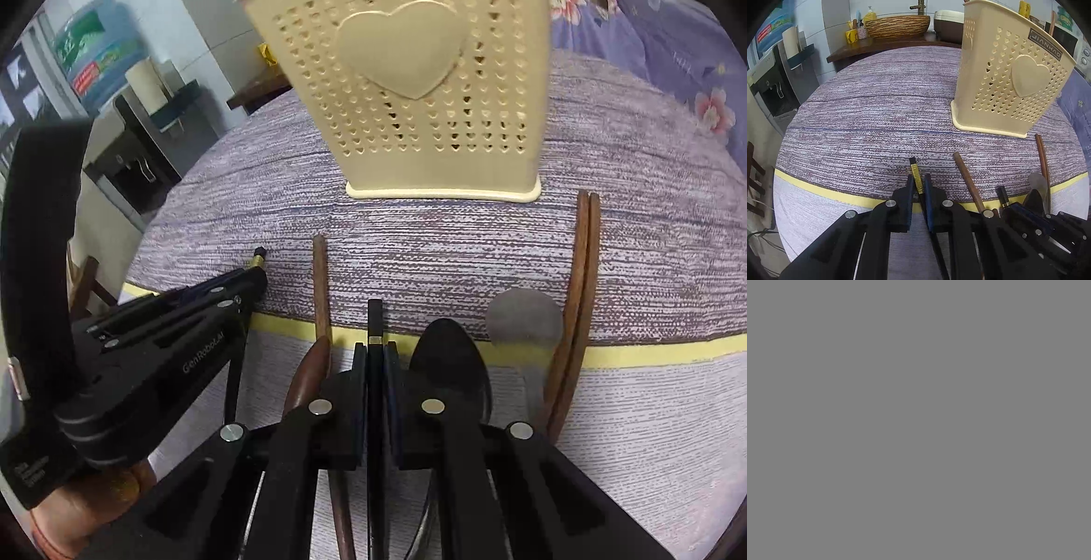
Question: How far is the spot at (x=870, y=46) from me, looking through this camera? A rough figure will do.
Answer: 49 cm.

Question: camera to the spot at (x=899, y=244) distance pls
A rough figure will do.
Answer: 9 cm.

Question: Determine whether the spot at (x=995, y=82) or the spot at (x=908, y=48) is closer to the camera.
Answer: The spot at (x=995, y=82).

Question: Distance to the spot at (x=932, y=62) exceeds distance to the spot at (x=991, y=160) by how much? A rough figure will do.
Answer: 15 cm.

